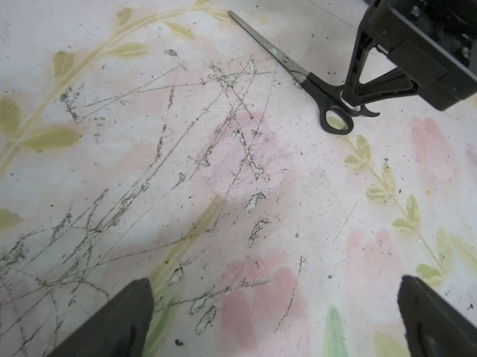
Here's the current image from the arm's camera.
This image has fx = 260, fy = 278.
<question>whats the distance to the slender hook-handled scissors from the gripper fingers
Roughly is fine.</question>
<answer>0.18 meters</answer>
